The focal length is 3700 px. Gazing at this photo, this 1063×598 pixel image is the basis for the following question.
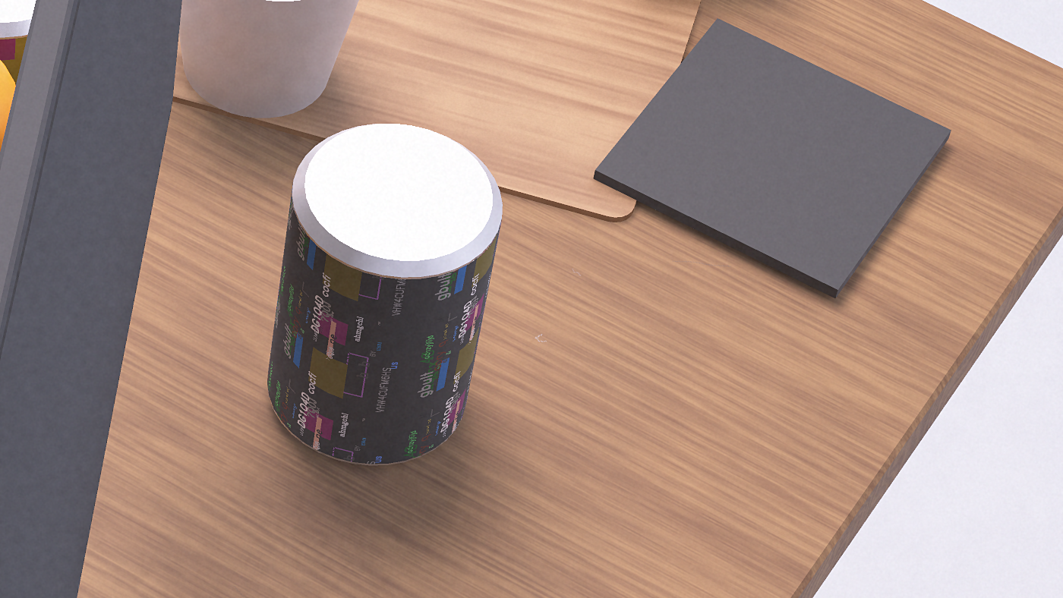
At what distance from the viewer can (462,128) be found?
1.47 m

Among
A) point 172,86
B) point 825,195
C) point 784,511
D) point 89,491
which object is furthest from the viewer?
point 825,195

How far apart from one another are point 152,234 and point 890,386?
28.7 centimetres

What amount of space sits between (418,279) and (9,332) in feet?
1.72

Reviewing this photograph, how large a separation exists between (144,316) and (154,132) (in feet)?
0.63

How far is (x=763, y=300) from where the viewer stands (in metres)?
1.43

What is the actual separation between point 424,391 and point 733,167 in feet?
0.68

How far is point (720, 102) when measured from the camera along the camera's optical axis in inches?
58.66

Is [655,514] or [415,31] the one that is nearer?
[655,514]

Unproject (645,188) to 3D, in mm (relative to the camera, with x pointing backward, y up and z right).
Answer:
(-1452, 43, 45)

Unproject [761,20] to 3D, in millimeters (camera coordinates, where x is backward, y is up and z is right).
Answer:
(-1538, 116, 95)

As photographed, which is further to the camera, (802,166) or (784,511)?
(802,166)

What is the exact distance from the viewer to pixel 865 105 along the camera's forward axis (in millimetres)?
1501

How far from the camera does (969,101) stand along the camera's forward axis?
4.996 ft

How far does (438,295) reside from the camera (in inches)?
50.42

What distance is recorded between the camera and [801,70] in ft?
4.95

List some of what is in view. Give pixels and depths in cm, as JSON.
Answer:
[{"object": "can", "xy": [382, 292], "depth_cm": 127.4}]

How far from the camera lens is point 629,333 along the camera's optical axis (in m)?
1.41
